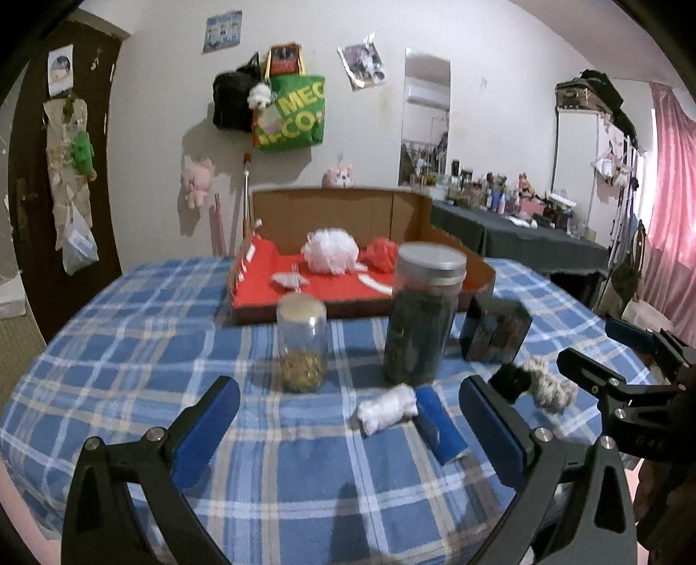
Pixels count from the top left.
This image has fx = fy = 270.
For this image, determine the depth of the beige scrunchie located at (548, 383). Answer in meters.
0.21 m.
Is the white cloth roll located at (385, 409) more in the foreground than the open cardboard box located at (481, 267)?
Yes.
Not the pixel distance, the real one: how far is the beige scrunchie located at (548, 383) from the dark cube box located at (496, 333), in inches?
3 in.
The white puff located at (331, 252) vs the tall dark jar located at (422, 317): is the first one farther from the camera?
Yes.
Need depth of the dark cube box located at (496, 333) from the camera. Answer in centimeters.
26 cm.
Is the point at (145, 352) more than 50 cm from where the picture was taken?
No.
